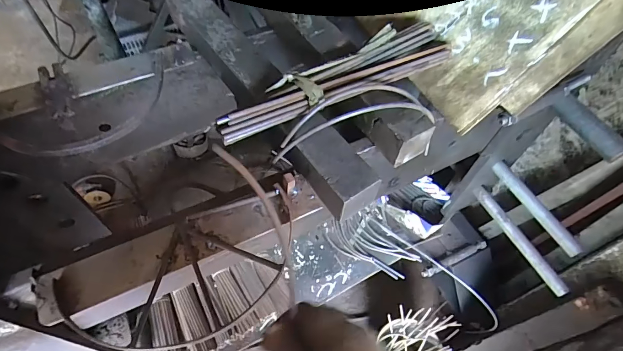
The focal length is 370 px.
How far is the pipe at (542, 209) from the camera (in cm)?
69.7
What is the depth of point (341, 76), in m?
0.419
